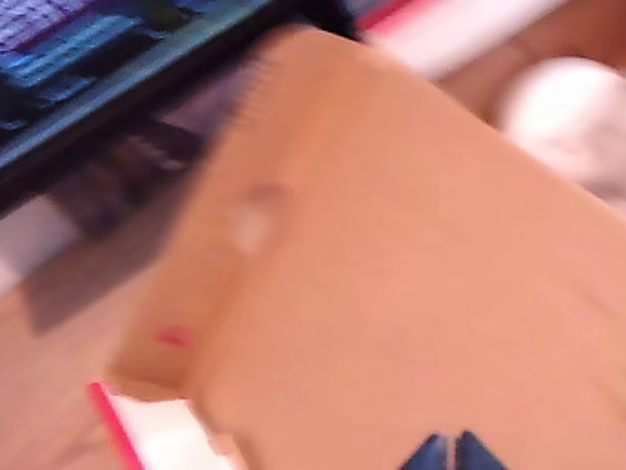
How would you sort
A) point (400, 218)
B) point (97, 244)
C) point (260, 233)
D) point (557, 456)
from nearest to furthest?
point (557, 456), point (400, 218), point (260, 233), point (97, 244)

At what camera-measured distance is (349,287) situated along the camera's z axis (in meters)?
0.353

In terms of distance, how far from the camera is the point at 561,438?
25.2cm

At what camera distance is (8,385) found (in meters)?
0.510

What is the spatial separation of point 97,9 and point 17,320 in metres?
0.232

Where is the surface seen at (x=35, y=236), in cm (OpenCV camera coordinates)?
(-17.8, 0.2, 56.8)

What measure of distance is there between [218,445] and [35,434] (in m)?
0.132

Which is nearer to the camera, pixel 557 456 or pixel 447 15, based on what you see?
pixel 557 456

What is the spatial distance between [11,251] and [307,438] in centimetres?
29.5

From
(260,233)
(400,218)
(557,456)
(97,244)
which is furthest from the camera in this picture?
(97,244)

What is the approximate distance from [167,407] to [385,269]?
0.146 metres

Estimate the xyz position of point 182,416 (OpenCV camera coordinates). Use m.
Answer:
(-0.064, 0.090, 0.412)

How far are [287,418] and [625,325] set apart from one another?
6.73 inches

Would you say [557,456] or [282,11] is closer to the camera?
[557,456]

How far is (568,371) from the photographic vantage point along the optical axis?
256mm

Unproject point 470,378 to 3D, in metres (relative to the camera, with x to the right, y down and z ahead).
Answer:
(0.056, 0.052, 0.288)

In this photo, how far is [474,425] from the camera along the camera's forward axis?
28.2 centimetres

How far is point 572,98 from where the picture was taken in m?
0.415

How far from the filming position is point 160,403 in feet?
1.366

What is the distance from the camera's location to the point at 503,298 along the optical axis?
284 mm

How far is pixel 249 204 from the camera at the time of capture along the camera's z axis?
1.354 ft

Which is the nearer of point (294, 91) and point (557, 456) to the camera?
point (557, 456)

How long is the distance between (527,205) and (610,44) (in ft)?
0.747
